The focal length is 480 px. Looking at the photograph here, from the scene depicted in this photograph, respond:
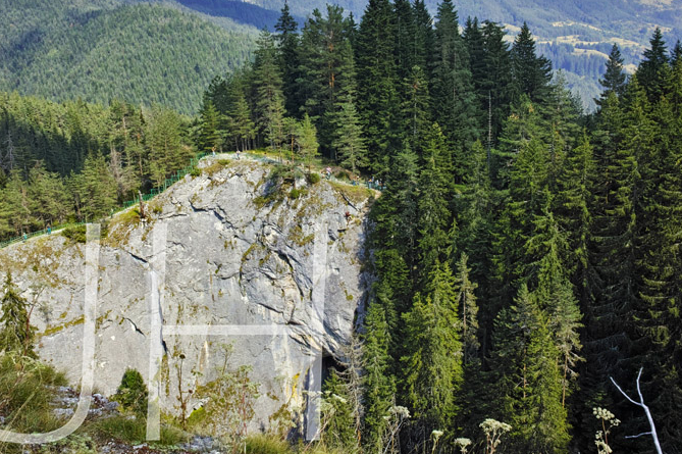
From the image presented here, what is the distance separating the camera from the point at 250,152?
44051 millimetres

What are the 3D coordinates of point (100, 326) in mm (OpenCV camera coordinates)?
(-20501, 8461, 41071)

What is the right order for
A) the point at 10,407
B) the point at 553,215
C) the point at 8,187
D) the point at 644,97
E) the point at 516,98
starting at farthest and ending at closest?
the point at 8,187 > the point at 516,98 > the point at 644,97 > the point at 553,215 > the point at 10,407

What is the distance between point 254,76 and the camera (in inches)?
1882

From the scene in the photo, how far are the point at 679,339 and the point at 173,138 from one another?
43.2m

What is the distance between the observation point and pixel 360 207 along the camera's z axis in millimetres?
37759

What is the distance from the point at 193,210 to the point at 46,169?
36881 mm

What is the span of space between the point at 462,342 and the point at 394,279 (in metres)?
6.39

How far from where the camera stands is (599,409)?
6.73m

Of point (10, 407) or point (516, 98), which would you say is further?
point (516, 98)

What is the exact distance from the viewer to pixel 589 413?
75.2ft

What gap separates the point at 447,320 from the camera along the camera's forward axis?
1048 inches

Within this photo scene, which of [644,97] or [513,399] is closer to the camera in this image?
[513,399]

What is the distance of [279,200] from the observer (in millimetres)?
39623

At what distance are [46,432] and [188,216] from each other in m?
35.8

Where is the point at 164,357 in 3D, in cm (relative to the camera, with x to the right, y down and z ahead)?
(-1539, 1132, 4227)

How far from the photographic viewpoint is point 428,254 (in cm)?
3135

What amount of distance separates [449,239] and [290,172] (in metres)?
14.6

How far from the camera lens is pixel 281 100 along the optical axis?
44.4 meters

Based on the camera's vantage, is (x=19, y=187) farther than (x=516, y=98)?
Yes

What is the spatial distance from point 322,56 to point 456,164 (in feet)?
53.6

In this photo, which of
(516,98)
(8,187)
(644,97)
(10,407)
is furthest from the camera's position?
(8,187)

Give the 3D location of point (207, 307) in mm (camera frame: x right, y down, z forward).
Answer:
(-11670, 6976, 42203)
